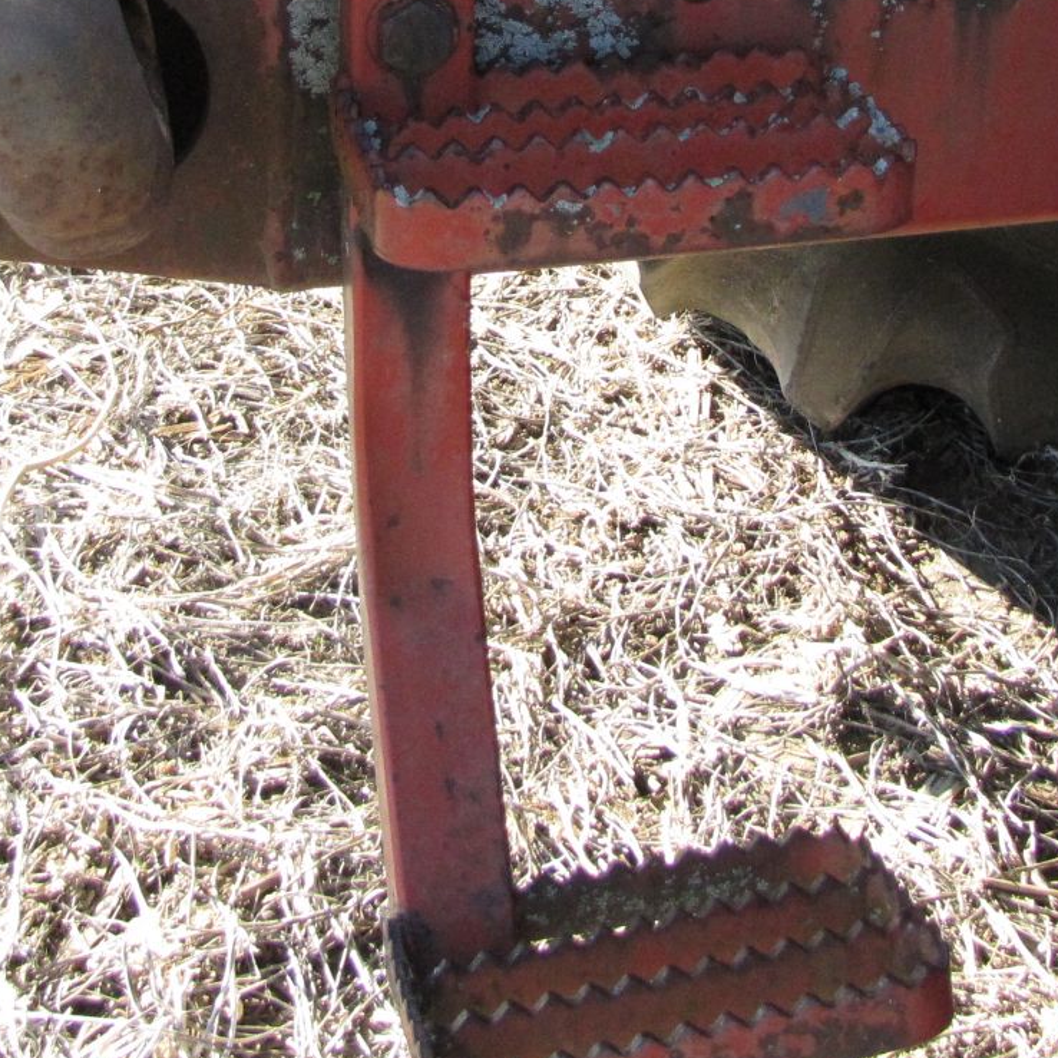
In real life, the serrated step surface located at <630, 165> is about 0.25 meters long.
The camera is separated from the serrated step surface located at <630, 165> by 1.34 meters.
